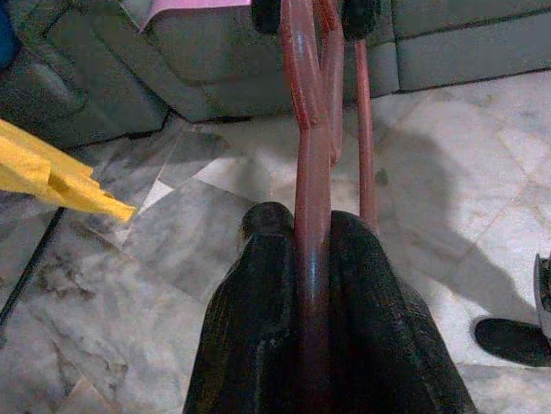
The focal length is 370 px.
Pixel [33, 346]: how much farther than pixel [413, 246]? around 24.6 cm
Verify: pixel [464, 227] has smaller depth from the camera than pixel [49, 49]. yes
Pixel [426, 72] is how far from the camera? around 89.3 cm
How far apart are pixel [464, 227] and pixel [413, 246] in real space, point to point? around 11.1 cm
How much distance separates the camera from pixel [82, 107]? around 115.7 cm
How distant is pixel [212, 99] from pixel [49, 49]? around 44.7 cm
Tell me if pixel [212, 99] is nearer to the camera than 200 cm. yes
